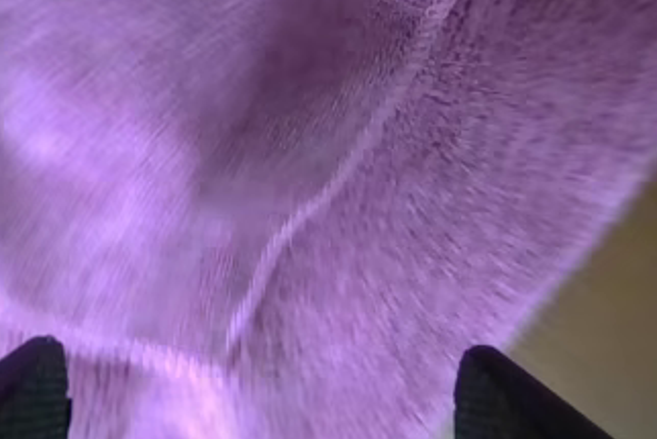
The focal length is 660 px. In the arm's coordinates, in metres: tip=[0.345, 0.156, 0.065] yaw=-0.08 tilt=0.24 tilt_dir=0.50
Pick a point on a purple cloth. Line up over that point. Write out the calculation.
Purple cloth: at (194, 78)
Spot straight below the gripper: (198, 200)
Error right in the image ~ 0.000 m
Error up in the image ~ 0.031 m
Image right, in the arm's axes = (cos(yaw), sin(yaw)) = (cos(-0.08), sin(-0.08)) = (0.997, -0.080)
Image up, in the arm's axes = (-sin(yaw), cos(yaw)) = (0.080, 0.997)
Move = error right * image right + error up * image up = 0.000 * (0.997, -0.080) + 0.031 * (0.080, 0.997) = (0.002, 0.031) m
Target = tip + move = (0.345, 0.156) + (0.002, 0.031) = (0.347, 0.187) m
Length of the move = sqrt(0.002**2 + 0.031**2) = 0.031 m
Lined up to begin with (within 0.02 m)? 0.031 >= 0.02, so no
